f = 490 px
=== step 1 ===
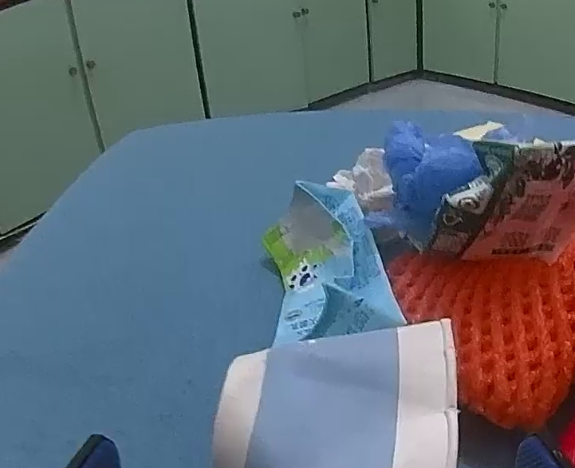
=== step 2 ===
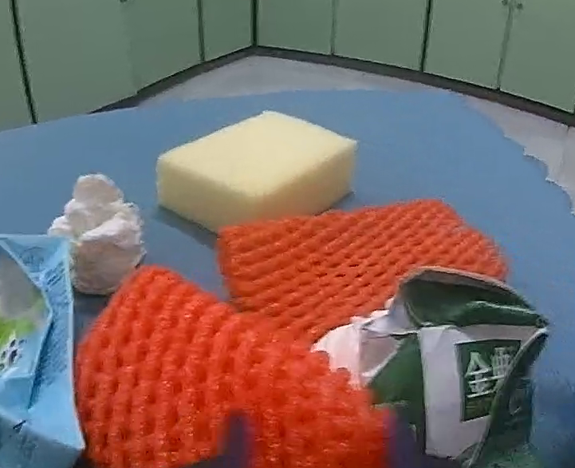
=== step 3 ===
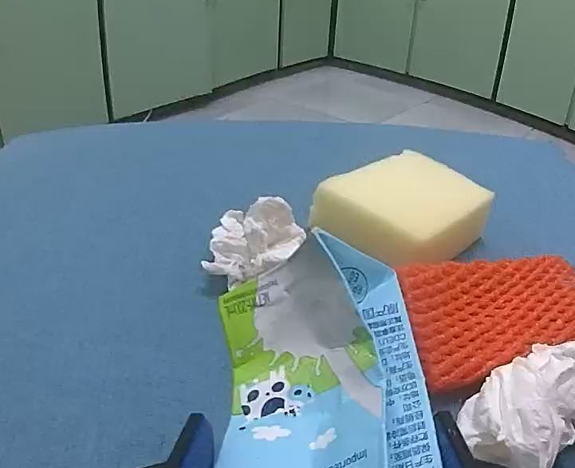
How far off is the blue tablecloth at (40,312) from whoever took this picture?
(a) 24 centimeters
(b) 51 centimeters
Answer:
a
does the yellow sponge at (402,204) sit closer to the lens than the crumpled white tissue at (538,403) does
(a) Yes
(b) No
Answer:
b
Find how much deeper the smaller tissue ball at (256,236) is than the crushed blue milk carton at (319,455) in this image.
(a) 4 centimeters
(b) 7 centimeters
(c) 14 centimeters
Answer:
c
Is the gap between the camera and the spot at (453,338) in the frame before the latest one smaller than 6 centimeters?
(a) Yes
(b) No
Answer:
b
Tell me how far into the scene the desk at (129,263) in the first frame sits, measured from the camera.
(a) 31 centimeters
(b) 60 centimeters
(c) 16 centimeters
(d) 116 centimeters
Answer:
a
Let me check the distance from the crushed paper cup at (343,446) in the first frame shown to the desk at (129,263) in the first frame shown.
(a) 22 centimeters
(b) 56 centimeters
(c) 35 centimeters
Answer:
a
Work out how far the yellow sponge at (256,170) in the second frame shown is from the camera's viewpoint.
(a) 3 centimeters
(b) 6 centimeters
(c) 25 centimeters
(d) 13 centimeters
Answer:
c
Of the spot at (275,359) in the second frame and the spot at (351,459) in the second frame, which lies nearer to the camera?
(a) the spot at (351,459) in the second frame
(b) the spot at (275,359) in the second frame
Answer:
a
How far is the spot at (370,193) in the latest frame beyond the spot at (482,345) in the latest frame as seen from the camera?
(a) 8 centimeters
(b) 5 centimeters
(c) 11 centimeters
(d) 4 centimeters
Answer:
a
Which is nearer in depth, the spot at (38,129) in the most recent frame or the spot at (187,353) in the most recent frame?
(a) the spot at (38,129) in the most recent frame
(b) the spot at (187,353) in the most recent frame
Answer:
b
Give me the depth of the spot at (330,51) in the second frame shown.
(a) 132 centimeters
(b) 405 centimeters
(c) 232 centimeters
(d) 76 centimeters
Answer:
c
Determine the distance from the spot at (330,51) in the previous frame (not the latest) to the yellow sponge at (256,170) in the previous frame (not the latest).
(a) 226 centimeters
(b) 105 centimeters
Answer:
a
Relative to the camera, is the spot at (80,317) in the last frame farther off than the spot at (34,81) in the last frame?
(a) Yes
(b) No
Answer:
b
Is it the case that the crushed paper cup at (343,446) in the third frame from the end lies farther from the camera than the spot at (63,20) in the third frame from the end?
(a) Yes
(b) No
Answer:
b
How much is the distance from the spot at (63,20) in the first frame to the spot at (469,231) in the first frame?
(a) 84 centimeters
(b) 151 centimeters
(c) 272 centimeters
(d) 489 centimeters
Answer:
b
